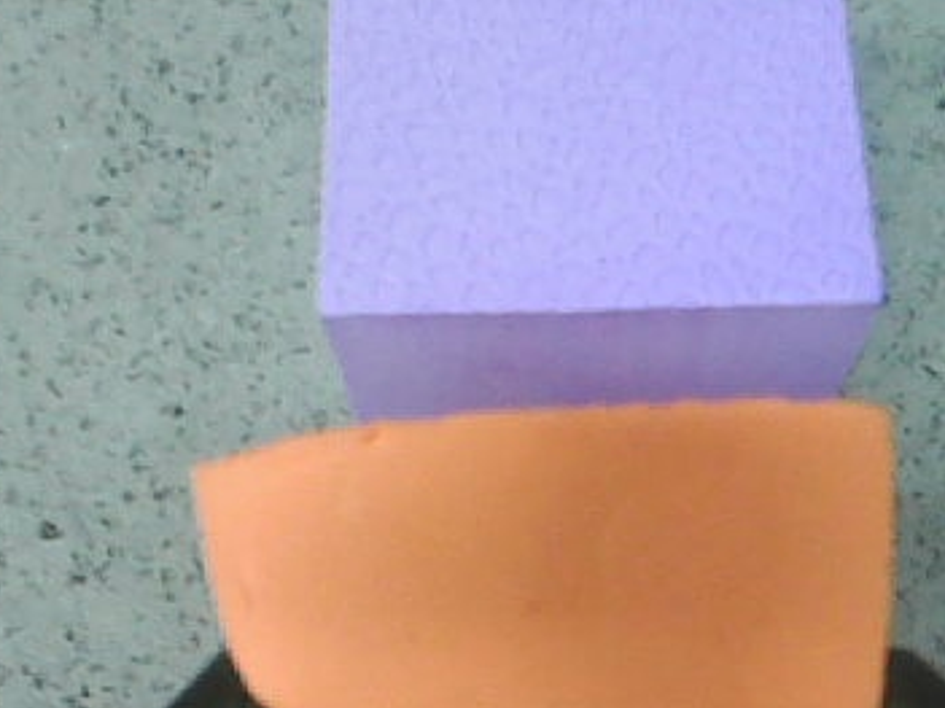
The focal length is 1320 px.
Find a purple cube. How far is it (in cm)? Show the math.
Position in the image: (596, 130)
Endpoints: (328, 148), (863, 133)
Span in pixels = sqrt((863 - 328)^2 + (148 - 133)^2) = 535 px
Physical span: about 5.9 cm
Distance = focal length * physical span / span in pixels = 1320 * 5.9 / 535 = 14.6 cm
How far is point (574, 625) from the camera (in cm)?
10.3
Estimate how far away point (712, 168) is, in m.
0.145
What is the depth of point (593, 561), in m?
0.103
